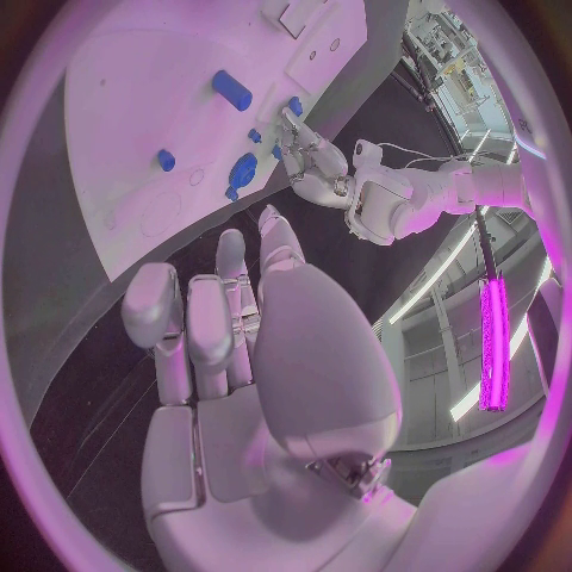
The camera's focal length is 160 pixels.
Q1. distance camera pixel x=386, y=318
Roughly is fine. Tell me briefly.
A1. Looks like 78 inches.

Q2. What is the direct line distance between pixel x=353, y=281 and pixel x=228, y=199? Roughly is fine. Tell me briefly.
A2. Somewhere around 43 inches.

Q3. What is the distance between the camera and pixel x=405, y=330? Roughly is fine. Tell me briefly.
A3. Close to 83 inches.

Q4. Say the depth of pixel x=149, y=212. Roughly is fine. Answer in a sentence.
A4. It's 6 inches away.

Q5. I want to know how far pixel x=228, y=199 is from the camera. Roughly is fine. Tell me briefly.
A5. 12 inches, roughly.

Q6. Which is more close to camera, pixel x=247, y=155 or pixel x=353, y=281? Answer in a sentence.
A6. Pixel x=247, y=155 is closer to the camera.

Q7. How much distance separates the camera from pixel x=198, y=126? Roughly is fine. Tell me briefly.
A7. 5 inches, roughly.

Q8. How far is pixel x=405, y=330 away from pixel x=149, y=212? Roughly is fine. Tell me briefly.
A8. Just about 118 inches.

